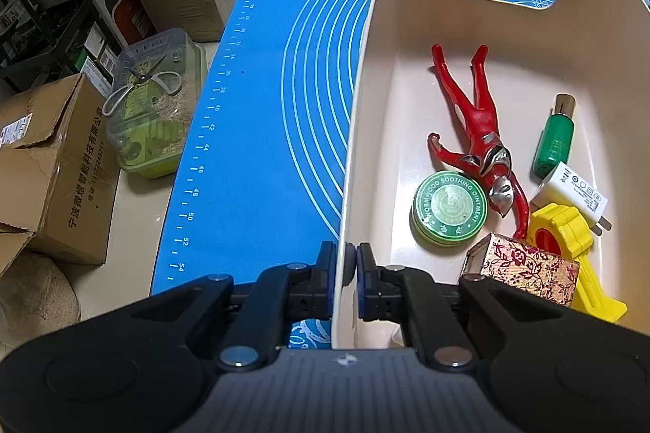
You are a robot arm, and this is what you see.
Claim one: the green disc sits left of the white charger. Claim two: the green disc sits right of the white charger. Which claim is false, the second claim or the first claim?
The second claim.
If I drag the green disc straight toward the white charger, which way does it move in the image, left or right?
Right.
